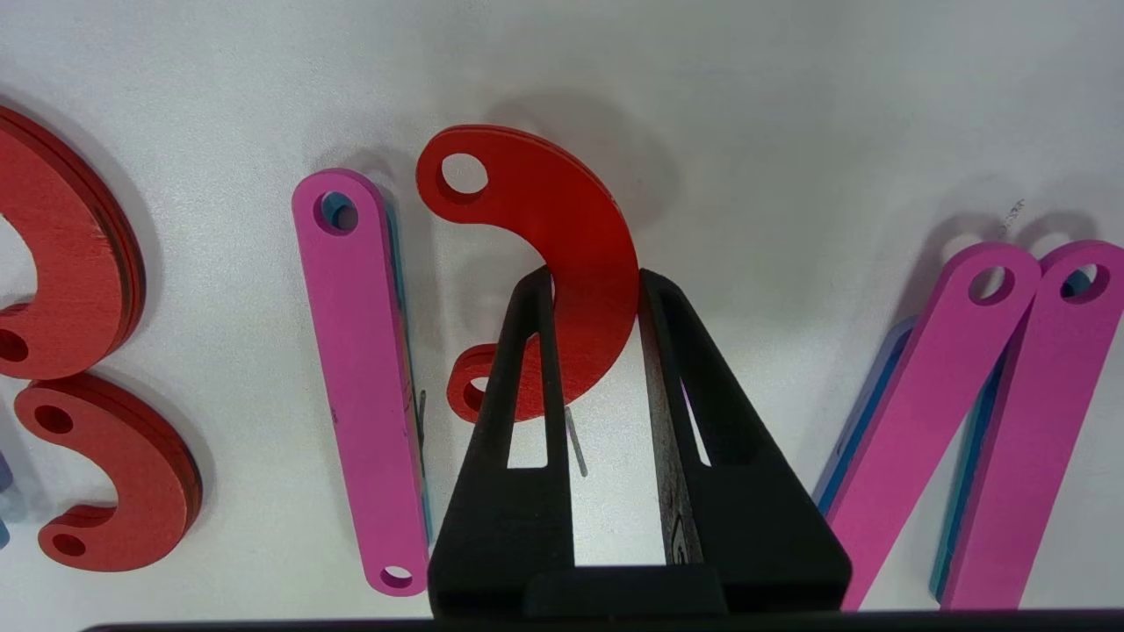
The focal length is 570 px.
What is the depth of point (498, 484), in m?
0.078
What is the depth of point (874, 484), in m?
0.149
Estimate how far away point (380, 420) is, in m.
0.147
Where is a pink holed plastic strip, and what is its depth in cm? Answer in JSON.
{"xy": [345, 255], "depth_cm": 12.7}
